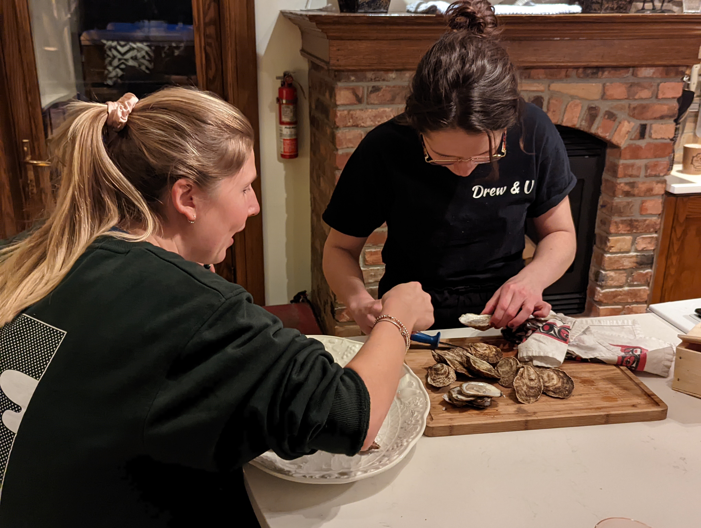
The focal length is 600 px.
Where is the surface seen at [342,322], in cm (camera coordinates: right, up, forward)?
(-3, -24, 251)

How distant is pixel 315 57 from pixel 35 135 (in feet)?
4.12

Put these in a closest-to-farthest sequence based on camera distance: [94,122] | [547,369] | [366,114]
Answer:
[94,122] < [547,369] < [366,114]

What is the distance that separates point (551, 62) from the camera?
235 centimetres

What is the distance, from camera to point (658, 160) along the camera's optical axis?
2.56 metres

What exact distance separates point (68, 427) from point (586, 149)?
244cm

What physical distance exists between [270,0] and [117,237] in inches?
77.8

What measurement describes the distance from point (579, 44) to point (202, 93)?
6.10 ft

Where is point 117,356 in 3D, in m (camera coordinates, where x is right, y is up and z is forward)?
(-0.29, -0.11, 0.74)

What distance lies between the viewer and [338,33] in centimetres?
214

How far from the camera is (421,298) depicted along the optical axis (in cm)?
112

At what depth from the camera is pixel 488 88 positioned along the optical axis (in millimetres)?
1217

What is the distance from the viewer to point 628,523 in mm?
791

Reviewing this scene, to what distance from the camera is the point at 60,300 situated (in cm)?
79

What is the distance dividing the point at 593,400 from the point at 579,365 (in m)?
0.13

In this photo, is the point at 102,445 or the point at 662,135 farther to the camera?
the point at 662,135

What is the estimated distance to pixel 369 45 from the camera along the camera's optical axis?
2193mm

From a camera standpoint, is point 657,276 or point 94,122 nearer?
point 94,122

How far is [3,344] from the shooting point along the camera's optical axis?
2.67 feet

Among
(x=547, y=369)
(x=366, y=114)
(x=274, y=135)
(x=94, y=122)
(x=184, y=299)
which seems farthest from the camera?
(x=274, y=135)

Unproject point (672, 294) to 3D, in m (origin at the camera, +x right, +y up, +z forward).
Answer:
(1.49, -0.14, 2.78)

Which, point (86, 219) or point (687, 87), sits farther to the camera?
point (687, 87)

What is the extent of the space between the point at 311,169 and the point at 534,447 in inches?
76.6
